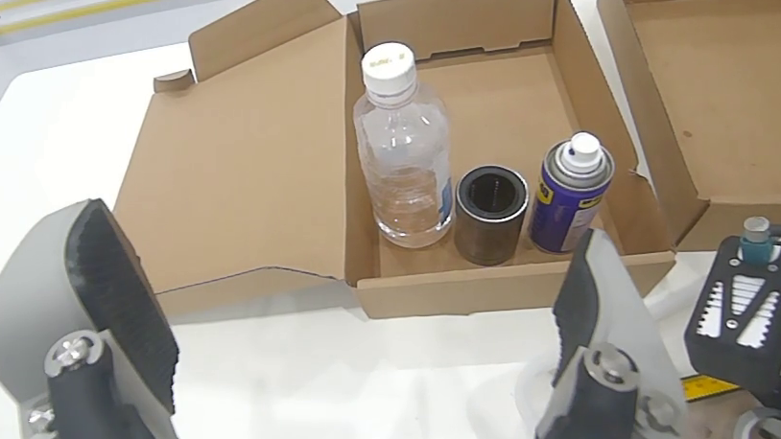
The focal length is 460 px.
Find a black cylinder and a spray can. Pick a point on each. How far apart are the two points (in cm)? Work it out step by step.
Black cylinder: at (491, 212), depth ≈ 31.8 cm
Spray can: at (571, 193), depth ≈ 29.5 cm
Difference in the image plane ≈ 4.7 cm
Depth difference = 31.8 - 29.5 = 2.3 cm
Straight-line distance = sqrt(difference in the image plane^2 + depth difference^2) = sqrt(4.7^2 + 2.3^2) = 5.2 cm
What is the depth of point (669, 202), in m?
0.35
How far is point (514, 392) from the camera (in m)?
0.32
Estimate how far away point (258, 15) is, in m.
0.50
